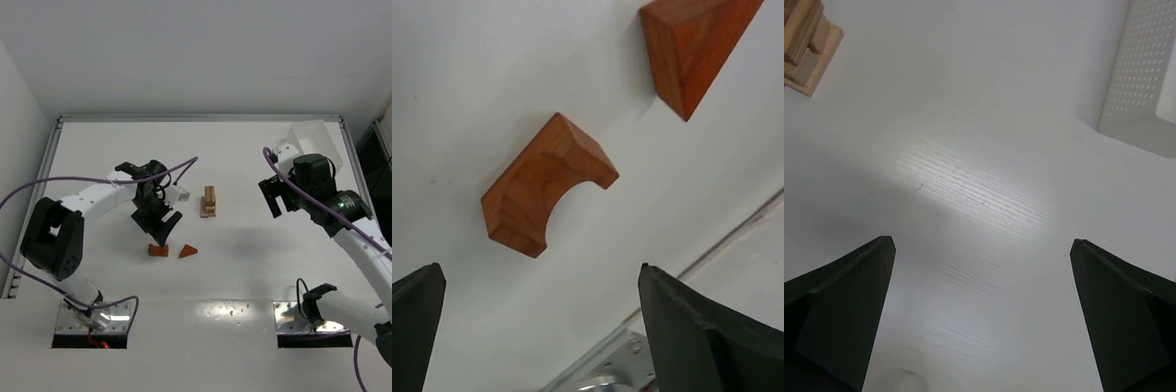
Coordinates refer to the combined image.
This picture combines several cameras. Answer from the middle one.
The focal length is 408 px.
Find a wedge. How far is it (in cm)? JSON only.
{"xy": [703, 32], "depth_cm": 14.8}
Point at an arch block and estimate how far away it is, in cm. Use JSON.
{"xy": [547, 188], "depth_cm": 19.1}
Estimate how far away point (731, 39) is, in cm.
15.2
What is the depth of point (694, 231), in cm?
26.8
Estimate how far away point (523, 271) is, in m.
0.249
